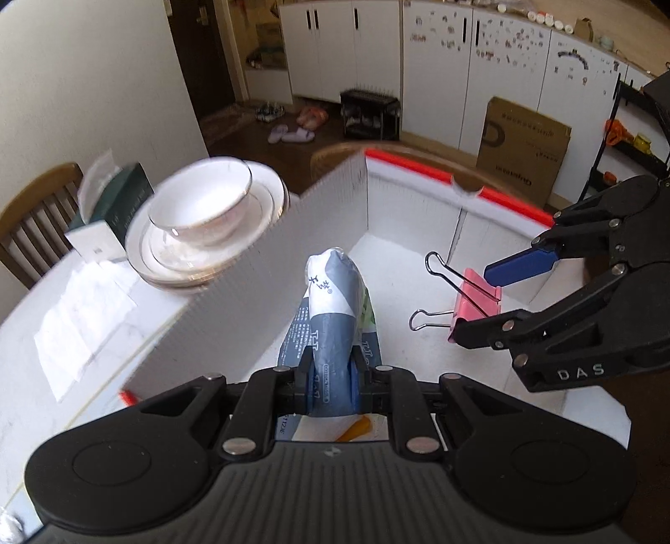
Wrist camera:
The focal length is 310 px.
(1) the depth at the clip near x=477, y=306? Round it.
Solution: around 18 centimeters
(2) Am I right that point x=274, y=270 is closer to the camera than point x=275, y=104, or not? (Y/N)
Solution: Y
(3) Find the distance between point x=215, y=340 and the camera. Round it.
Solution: around 21 centimeters
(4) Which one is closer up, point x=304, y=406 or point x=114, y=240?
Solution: point x=304, y=406
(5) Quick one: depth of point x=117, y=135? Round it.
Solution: around 84 centimeters
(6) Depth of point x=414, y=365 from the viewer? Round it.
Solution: around 26 centimeters
